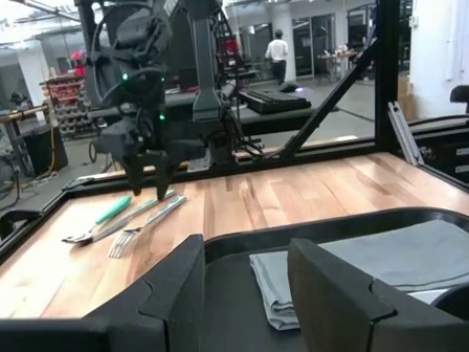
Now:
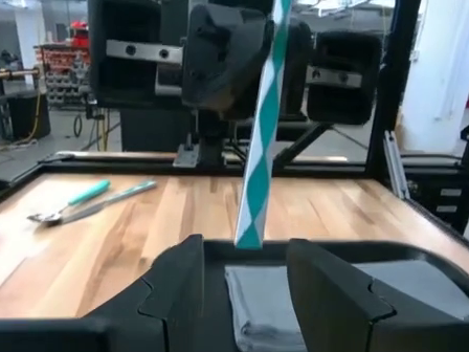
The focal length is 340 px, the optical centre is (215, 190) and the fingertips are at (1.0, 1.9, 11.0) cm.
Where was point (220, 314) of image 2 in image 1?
[249, 297]
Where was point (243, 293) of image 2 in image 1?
[269, 277]
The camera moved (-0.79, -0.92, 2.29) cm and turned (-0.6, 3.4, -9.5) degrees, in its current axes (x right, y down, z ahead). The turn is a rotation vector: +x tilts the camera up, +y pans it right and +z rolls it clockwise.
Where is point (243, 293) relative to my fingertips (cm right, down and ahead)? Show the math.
Same point in image 1: (269, 277)
Lens distortion: small
Corrected for the turn = (269, 277) rotated by (0.6, -3.4, 9.5) degrees = (234, 279)
Parallax in y = 279 - 293 = -14 px
Pixels from centre = 279 - 190 = 89 px
Depth = (focal length * move down - pixels from centre * move ahead) / parallax = (340 * (-0.92) - 89 * 2.29) / (-14) = (-312.8 - 203.81) / (-14) = -516.61 / (-14) = 36.9 cm
Right of the camera = (x - centre x) * depth / focal length = (243 - 215) * 36.9 / 340 = 3.0 cm
Down from the camera = (y - centre y) * depth / focal length = (293 - 190) * 36.9 / 340 = 11.2 cm
Offset = (right, down, depth) - fingertips = (3.0, 11.2, 36.9) - (1.0, 1.9, 11.0) = (2.0, 9.3, 25.9) cm
Between the fingers? no
